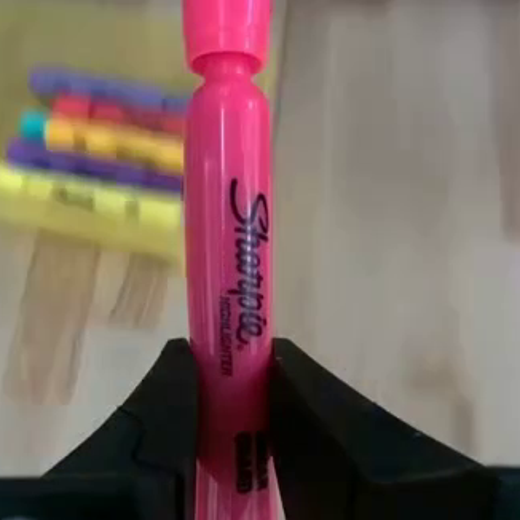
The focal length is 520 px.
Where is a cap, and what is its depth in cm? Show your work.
Pixel: (227, 26)
Edges: (184, 34), (268, 34)
Size in the image = 268 - 184 = 84 px
Real size ≈ 1.5 cm
Depth = focal length * real size / size in the image = 520 * 1.5 / 84 = 9.3 cm
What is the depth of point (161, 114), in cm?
32.6
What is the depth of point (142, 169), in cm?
31.4
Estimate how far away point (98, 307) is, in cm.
30.7
